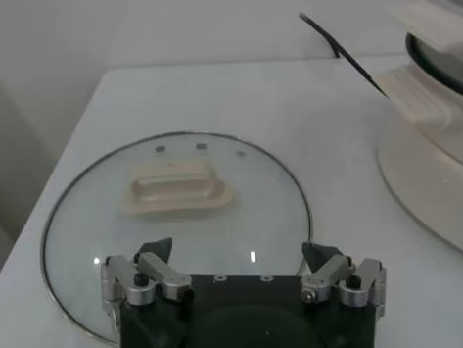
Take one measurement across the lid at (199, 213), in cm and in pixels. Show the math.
True span ≈ 28.4 cm
Edge pixels: (42, 271), (294, 179)
Span in pixels = sqrt((294 - 42)^2 + (271 - 179)^2) = 268 px
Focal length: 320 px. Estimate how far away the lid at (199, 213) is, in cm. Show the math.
Depth = focal length * true span / span in pixels = 320 * 28.4 / 268 = 33.9 cm
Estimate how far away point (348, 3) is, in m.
0.572
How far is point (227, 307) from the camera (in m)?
0.142
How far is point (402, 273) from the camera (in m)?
0.299
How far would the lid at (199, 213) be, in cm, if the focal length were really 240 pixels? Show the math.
Depth = focal length * true span / span in pixels = 240 * 28.4 / 268 = 25.4 cm
